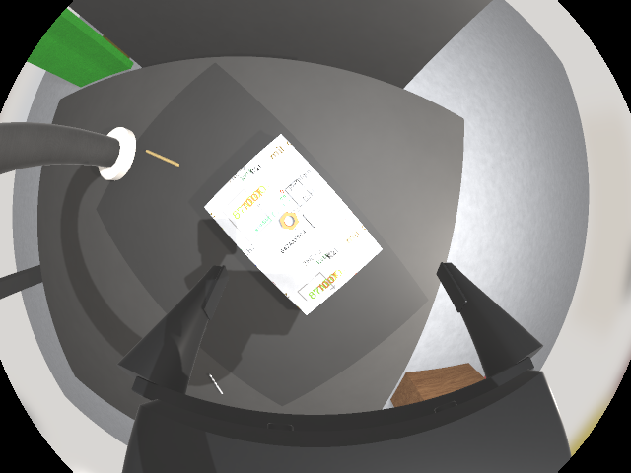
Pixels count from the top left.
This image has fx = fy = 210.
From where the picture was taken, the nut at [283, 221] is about 238 millimetres away.
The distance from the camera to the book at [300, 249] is 254 millimetres.
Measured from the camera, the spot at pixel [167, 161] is 235 millimetres away.
